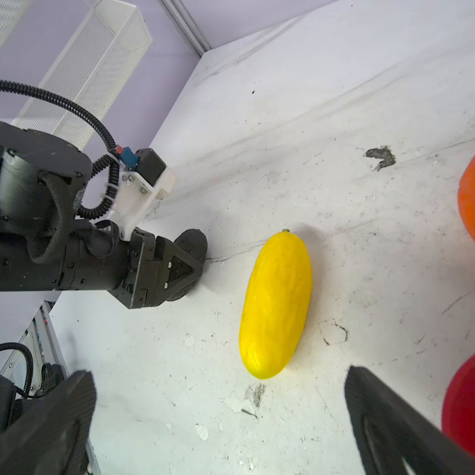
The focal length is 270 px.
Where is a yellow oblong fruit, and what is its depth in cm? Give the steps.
Position in the image: (278, 297)
Edge pixels: (261, 378), (291, 233)
Size in the image = sqrt((291 - 261)^2 + (378 - 233)^2) = 148 px
Actual size ≈ 11.9 cm
Depth = focal length * actual size / size in the image = 270 * 11.9 / 148 = 21.7 cm
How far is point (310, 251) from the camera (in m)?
0.272
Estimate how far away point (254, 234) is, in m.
0.326
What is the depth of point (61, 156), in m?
0.192
